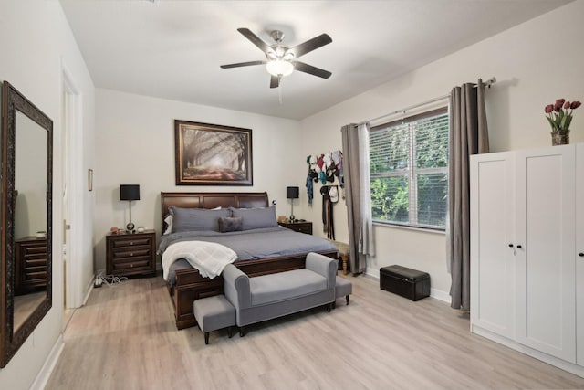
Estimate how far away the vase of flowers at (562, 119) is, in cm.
209.8
